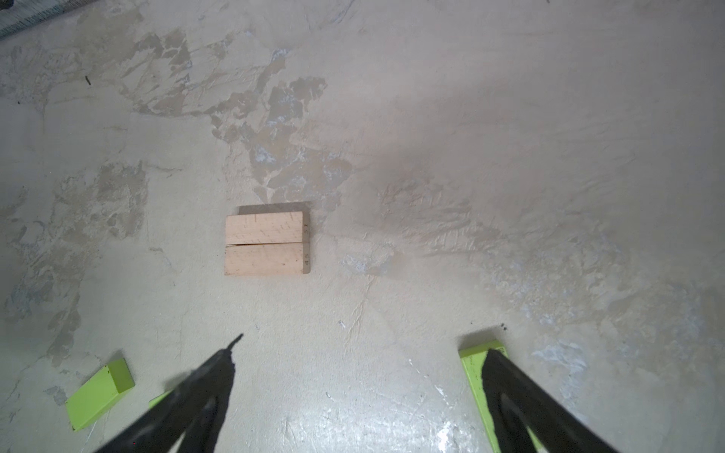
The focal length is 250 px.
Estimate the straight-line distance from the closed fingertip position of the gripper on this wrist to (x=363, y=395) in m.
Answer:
0.132

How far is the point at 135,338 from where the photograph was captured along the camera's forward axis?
0.255m

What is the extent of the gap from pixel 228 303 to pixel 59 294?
21.6 centimetres

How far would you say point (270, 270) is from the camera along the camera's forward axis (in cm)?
21.5

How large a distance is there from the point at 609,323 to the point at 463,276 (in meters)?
0.096

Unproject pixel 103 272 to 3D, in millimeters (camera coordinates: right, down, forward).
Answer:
(-273, 50, 273)

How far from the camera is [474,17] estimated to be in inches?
8.66

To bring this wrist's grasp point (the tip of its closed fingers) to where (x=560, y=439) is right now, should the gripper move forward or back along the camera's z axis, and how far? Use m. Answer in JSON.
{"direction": "back", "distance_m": 0.034}

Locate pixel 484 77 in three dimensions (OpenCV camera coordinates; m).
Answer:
(0.105, -0.113, 0.212)

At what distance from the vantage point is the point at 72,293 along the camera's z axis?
0.917ft

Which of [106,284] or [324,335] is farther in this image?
[106,284]

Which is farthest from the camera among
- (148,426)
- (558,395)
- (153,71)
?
(153,71)

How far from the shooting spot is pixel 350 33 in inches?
9.63

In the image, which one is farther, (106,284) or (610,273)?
(106,284)

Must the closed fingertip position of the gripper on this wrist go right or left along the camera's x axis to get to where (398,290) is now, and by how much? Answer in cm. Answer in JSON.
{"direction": "right", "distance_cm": 3.3}

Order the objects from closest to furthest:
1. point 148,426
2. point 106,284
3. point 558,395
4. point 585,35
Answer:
1. point 148,426
2. point 558,395
3. point 585,35
4. point 106,284

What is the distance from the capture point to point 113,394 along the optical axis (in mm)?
235

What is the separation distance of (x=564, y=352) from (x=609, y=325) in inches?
1.33

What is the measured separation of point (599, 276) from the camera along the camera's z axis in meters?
0.178

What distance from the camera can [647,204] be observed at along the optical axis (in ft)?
0.581

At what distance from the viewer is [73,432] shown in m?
0.257

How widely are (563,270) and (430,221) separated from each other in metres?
0.098

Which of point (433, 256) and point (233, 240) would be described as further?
point (233, 240)

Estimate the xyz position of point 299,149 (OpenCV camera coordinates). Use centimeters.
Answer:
(-5.5, -6.5, 24.0)

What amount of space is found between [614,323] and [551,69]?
18.1 centimetres

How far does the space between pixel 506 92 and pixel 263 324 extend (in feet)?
0.900

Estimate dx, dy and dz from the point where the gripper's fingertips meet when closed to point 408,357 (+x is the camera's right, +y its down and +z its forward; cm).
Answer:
(4.0, 4.7, 10.4)
